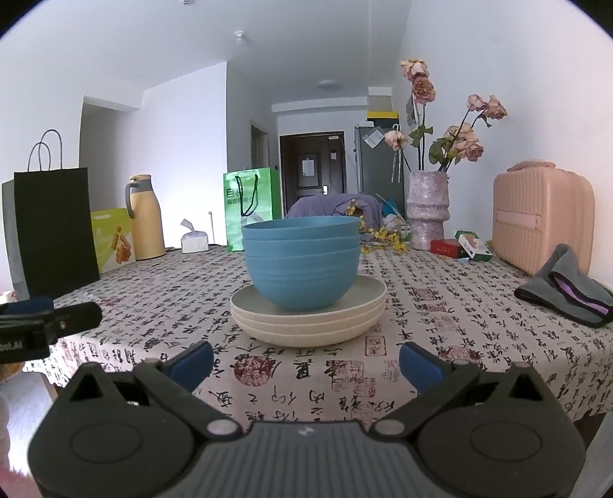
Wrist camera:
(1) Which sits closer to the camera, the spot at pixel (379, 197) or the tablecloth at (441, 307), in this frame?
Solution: The tablecloth at (441, 307)
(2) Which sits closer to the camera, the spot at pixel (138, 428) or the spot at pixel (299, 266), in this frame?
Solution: The spot at pixel (138, 428)
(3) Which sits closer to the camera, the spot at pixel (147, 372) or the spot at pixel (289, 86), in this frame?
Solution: The spot at pixel (147, 372)
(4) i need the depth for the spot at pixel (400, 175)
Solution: 3.31 m
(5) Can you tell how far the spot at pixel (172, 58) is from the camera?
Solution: 2.38 m
